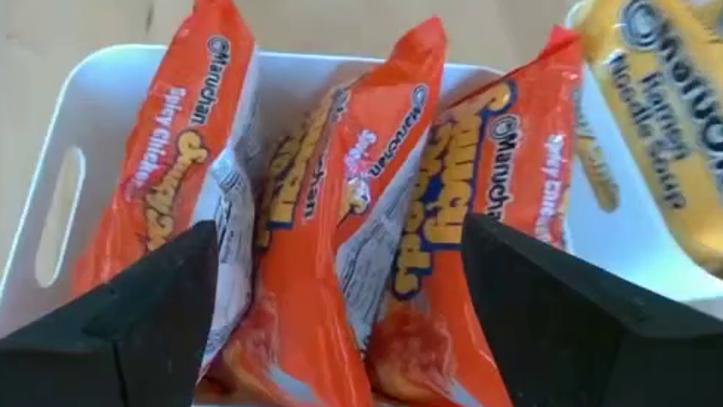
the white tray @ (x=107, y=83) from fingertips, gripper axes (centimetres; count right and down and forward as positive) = (-9.0, -1.6, +11.2)
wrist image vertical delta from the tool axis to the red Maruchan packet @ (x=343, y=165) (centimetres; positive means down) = -0.1
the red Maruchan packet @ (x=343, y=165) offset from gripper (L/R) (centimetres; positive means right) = +0.7
